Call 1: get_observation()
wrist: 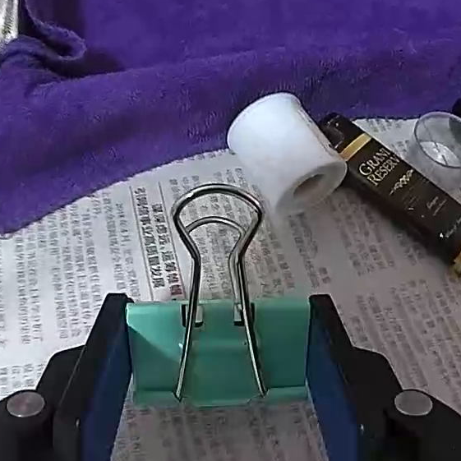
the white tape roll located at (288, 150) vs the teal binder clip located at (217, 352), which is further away The white tape roll.
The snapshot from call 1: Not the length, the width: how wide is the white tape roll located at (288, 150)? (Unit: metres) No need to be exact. Around 0.03 meters.
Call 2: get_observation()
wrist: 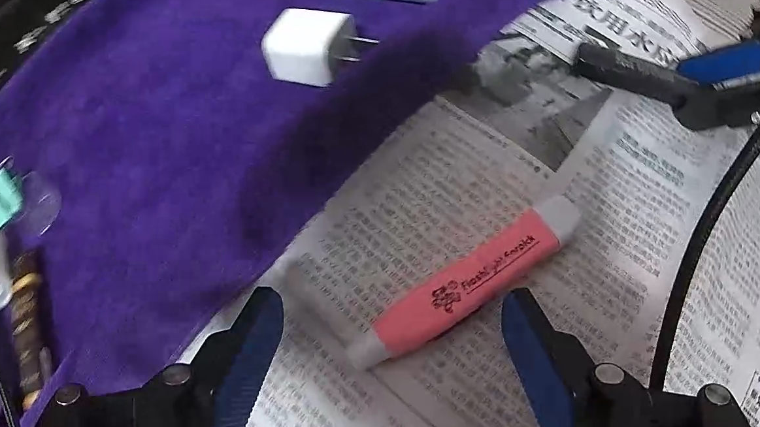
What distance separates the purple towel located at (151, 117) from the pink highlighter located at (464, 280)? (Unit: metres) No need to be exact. Around 0.16 meters.
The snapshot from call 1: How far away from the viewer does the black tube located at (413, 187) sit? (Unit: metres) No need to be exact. Around 0.17 meters.
